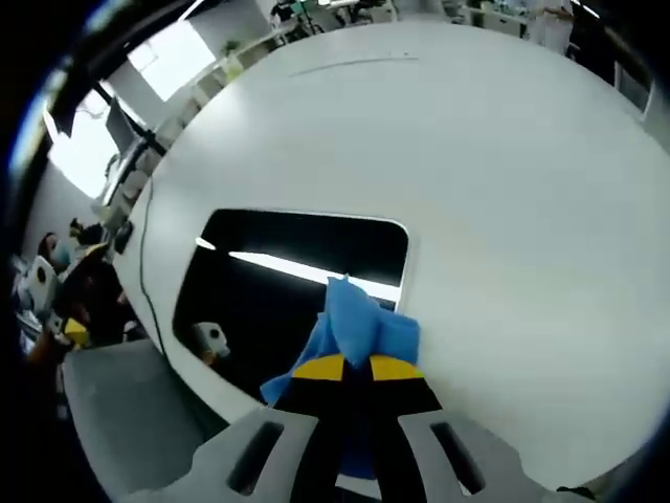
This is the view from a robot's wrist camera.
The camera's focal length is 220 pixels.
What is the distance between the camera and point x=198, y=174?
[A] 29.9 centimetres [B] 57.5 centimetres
[A]
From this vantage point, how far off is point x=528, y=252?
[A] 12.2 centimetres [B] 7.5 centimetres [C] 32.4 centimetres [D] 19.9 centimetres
[A]
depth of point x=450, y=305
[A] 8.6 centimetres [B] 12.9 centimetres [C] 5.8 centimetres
[B]
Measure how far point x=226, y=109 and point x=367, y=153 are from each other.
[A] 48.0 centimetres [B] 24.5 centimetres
[A]
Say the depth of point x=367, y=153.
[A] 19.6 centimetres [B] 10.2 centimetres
[A]
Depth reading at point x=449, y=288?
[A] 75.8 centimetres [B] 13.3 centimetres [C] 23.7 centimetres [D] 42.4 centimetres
[B]
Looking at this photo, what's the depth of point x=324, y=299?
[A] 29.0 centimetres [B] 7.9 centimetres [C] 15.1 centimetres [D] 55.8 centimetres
[C]
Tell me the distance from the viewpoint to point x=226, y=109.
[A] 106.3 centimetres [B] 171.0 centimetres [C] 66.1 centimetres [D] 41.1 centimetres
[D]
